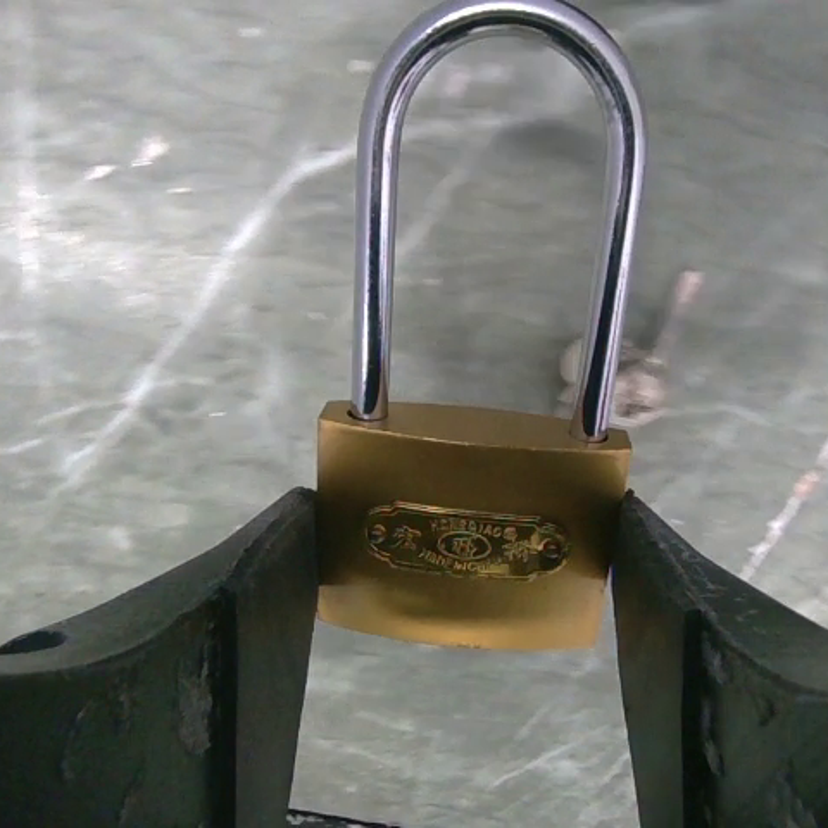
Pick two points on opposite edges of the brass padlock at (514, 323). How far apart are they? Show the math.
Real size ≈ 4.5 cm
Edges: (356, 316), (620, 328)
Size in pixels = √((620 - 356)² + (328 - 316)²) = 264 px
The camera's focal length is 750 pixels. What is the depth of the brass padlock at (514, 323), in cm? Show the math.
Depth = focal length × real size / size in pixels = 750 × 4.5 / 264 = 12.8 cm
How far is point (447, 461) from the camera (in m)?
0.132
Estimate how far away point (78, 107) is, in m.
0.156
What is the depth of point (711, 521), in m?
0.224
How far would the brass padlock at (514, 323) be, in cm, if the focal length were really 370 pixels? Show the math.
Depth = focal length × real size / size in pixels = 370 × 4.5 / 264 = 6.3 cm
